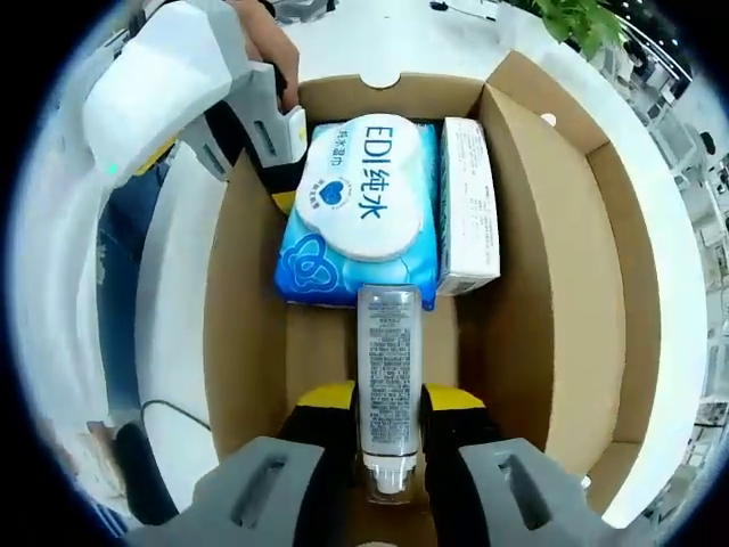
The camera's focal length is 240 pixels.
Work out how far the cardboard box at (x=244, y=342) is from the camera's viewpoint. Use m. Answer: About 0.119 metres.
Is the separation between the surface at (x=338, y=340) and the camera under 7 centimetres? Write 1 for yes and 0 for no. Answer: 0
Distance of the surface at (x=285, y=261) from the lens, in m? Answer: About 0.133 metres.
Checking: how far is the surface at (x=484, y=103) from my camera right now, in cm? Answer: About 12.6 centimetres.
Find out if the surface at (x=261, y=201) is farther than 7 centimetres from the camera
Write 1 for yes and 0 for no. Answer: 1
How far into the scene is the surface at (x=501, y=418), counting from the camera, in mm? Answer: About 108 millimetres.
